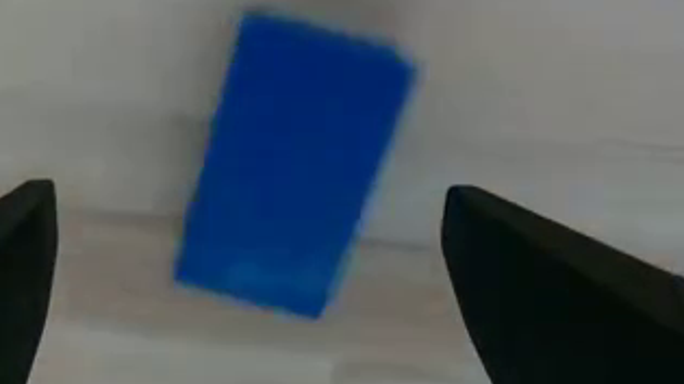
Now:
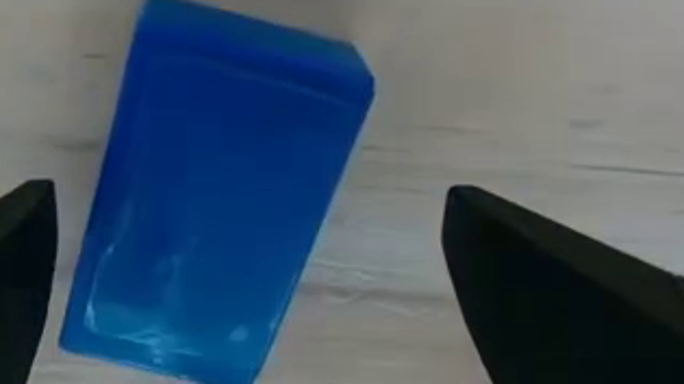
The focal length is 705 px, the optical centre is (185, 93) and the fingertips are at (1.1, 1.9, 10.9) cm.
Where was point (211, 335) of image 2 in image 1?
[286, 274]
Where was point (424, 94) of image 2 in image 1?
[459, 81]
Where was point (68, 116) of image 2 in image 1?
[184, 102]
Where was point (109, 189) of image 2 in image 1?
[211, 159]
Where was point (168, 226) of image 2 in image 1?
[251, 189]
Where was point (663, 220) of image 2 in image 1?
[665, 185]
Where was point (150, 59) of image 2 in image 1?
[246, 61]
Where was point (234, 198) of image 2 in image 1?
[307, 162]
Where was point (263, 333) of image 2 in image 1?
[328, 272]
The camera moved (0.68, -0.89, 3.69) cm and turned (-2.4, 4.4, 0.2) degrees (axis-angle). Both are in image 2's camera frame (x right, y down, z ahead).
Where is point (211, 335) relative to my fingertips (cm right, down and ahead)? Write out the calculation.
Same point in image 1: (286, 274)
Lens distortion: small
With the camera's turn undone = (286, 274) rotated by (2.4, -4.4, -0.2) degrees = (231, 241)
Disparity in y = 241 - 335 = -94 px
Pixels from centre = 241 - 93 = 148 px
Depth = (focal length * move down - pixels from centre * move ahead) / disparity = (705 * (-0.89) - 148 * 3.69) / (-94) = (-627.45 - 546.12) / (-94) = -1173.57 / (-94) = 12.5 cm
Right of the camera = (x - centre x) * depth / focal length = (211 - 185) * 12.5 / 705 = 0.5 cm
Down from the camera = (y - centre y) * depth / focal length = (335 - 93) * 12.5 / 705 = 4.3 cm
Offset = (right, down, depth) - fingertips = (0.5, 4.3, 12.5) - (1.1, 1.9, 10.9) = (-0.6, 2.4, 1.6) cm
Between the fingers? no
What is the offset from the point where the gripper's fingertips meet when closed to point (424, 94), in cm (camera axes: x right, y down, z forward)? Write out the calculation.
Same point in image 1: (459, 81)
Lens distortion: small
With the camera's turn undone = (459, 81) rotated by (2.4, -4.4, -0.2) degrees = (399, 51)
Disparity in y = 51 - 94 = -43 px
Pixels from centre = 51 - 93 = -42 px
Depth = (focal length * move down - pixels from centre * move ahead) / disparity = (705 * (-0.89) - (-42) * 3.69) / (-43) = (-627.45 - (-154.98)) / (-43) = -472.47 / (-43) = 11.0 cm
Right of the camera = (x - centre x) * depth / focal length = (424 - 185) * 11.0 / 705 = 3.7 cm
Down from the camera = (y - centre y) * depth / focal length = (94 - 93) * 11.0 / 705 = 0.0 cm
Offset = (right, down, depth) - fingertips = (3.7, 0.0, 11.0) - (1.1, 1.9, 10.9) = (2.6, -1.9, 0.1) cm
Between the fingers? maybe
